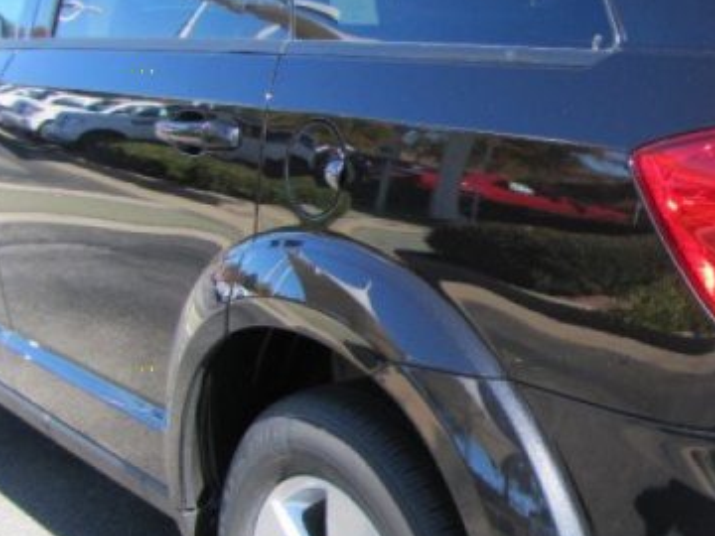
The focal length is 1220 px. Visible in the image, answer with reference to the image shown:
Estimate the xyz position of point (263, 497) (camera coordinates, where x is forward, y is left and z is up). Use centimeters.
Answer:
(243, 18, -45)

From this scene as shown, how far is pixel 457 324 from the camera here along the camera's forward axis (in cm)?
189

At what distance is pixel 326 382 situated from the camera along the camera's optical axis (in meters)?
2.50

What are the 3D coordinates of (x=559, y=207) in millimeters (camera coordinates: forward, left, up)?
(1755, -293, 88)

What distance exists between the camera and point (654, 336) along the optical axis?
64.4 inches

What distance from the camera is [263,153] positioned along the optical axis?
2.36 m

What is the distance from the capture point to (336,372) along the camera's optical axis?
2374mm

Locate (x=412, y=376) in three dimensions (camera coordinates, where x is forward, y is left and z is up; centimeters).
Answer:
(195, -9, -17)

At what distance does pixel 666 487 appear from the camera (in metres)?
1.64

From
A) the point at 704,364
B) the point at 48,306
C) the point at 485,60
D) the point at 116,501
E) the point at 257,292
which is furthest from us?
the point at 116,501

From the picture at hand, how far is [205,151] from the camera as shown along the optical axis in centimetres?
253

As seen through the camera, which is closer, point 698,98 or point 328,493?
point 698,98

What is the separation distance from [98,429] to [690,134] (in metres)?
1.93

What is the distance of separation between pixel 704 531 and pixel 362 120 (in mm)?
926

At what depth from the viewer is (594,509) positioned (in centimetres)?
173

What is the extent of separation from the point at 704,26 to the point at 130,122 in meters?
1.50

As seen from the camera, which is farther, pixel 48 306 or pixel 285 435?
pixel 48 306

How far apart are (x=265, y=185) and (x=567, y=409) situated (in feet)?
2.78

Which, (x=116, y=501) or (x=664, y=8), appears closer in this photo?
(x=664, y=8)

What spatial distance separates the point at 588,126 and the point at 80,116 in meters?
1.61

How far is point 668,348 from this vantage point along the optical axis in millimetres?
1625

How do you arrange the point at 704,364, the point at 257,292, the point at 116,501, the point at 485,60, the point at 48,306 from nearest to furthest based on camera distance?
the point at 704,364 < the point at 485,60 < the point at 257,292 < the point at 48,306 < the point at 116,501

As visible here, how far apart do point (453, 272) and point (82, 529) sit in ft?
7.23
